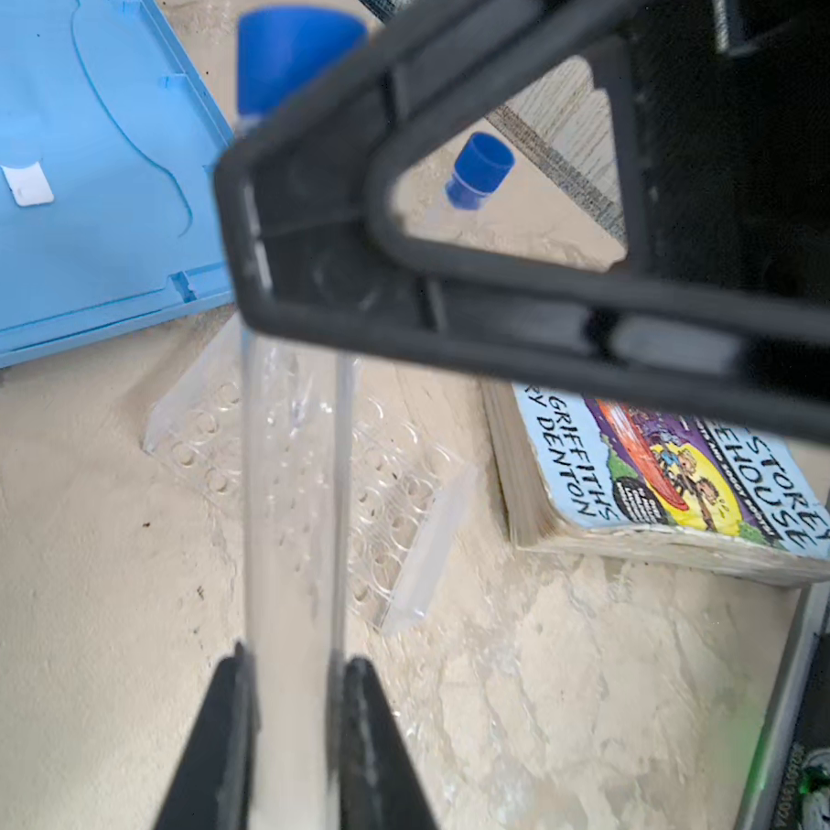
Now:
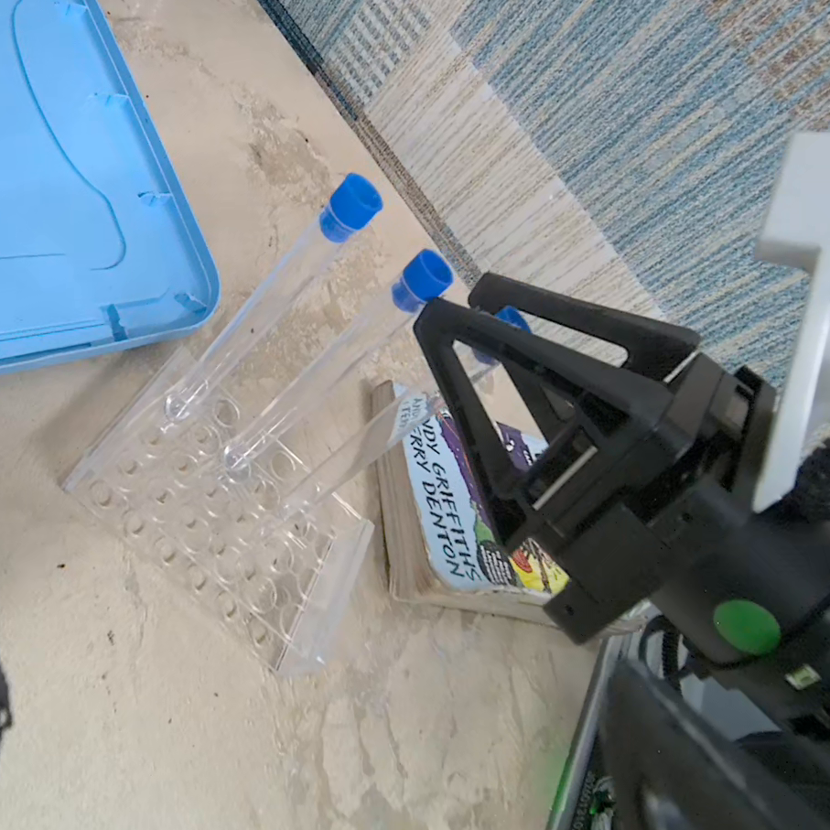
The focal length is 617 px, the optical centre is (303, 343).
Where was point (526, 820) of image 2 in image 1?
[710, 796]
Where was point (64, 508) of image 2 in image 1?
[147, 469]
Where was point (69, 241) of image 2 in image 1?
[136, 218]
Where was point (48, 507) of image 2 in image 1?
[131, 469]
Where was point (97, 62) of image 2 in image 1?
[154, 49]
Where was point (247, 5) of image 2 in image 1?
out of view
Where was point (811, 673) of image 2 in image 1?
moved
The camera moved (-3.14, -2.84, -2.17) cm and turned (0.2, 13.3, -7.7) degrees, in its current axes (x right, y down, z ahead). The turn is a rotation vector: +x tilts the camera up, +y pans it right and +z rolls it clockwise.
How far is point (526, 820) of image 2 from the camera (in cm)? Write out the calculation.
Match in image 1: (710, 796)
Lens distortion: small, but non-square pixels can throw off triangulation
Depth ≈ 33.0 cm
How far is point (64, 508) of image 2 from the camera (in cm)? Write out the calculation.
Match in image 1: (147, 469)
Lens distortion: small, but non-square pixels can throw off triangulation
Depth ≈ 27.1 cm
